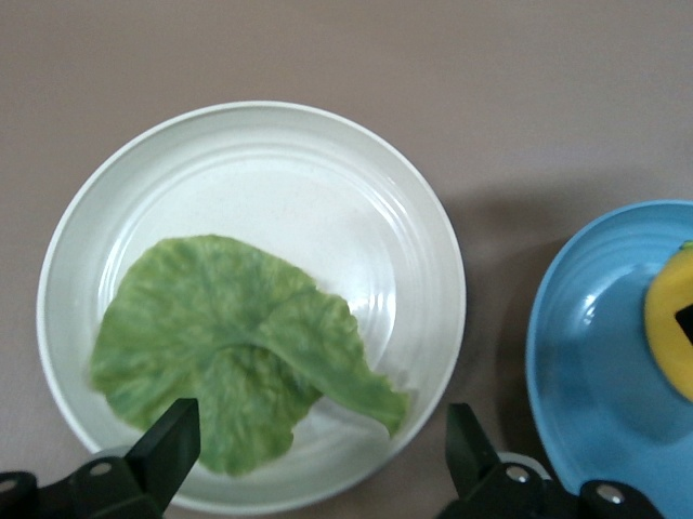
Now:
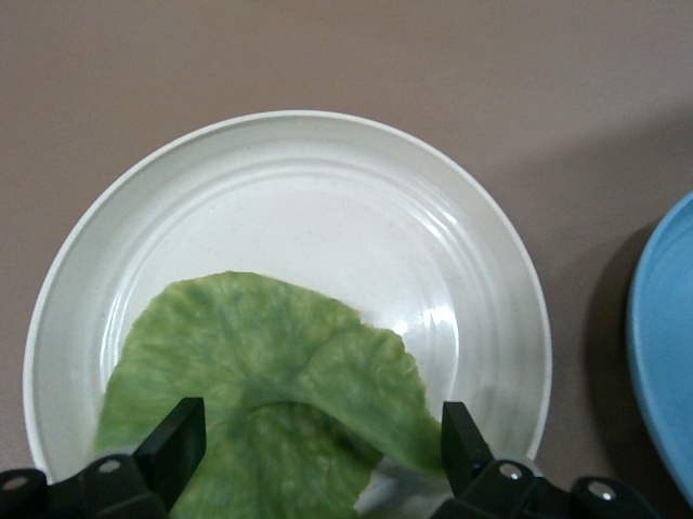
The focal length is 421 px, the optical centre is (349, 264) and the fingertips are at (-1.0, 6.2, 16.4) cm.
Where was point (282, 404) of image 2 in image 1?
[244, 346]
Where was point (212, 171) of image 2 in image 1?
[207, 146]
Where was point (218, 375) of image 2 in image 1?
[194, 318]
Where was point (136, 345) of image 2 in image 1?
[130, 286]
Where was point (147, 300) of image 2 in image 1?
[142, 250]
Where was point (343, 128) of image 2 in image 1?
[323, 122]
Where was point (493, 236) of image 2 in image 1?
[435, 231]
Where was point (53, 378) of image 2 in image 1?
[60, 305]
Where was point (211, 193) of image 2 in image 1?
[204, 164]
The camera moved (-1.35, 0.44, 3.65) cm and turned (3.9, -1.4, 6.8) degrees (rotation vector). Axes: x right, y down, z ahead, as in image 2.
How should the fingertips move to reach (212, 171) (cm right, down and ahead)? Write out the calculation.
Match in image 1: (207, 146)
Lens distortion: small
Without the rotation = (207, 146) rotated by (-3.9, 1.4, -6.8) degrees = (209, 194)
Shift in y = 194 - 171 = 23 px
Pixels from centre = 194 - 264 = -70 px
Depth = (focal length * move down - pixels from centre * move ahead) / shift = (421 * 0.44 - (-70) * 3.65) / 23 = (185.24 - (-255.5)) / 23 = 440.74 / 23 = 19.2 cm
Right of the camera = (x - centre x) * depth / focal length = (212 - 349) * 19.2 / 421 = -6.2 cm
Down from the camera = (y - centre y) * depth / focal length = (171 - 264) * 19.2 / 421 = -4.2 cm
From the fingertips = (right, down, depth) - fingertips = (-6.2, -4.2, 19.2) - (-1.0, 6.2, 16.4) = (-5.2, -10.4, 2.8) cm
Would closing now pinch that exact spot? no
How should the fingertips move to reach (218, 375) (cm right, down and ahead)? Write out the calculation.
Match in image 1: (194, 318)
Lens distortion: small
Without the rotation = (194, 318) rotated by (-3.9, 1.4, -6.8) degrees = (213, 364)
Shift in y = 364 - 375 = -11 px
Pixels from centre = 364 - 264 = 100 px
Depth = (focal length * move down - pixels from centre * move ahead) / shift = (421 * 0.44 - 100 * 3.65) / (-11) = (185.24 - 365) / (-11) = -179.76 / (-11) = 16.3 cm
Right of the camera = (x - centre x) * depth / focal length = (218 - 349) * 16.3 / 421 = -5.1 cm
Down from the camera = (y - centre y) * depth / focal length = (375 - 264) * 16.3 / 421 = 4.3 cm
From the fingertips = (right, down, depth) - fingertips = (-5.1, 4.3, 16.3) - (-1.0, 6.2, 16.4) = (-4.1, -1.9, -0.1) cm
Would closing now pinch that exact spot? no
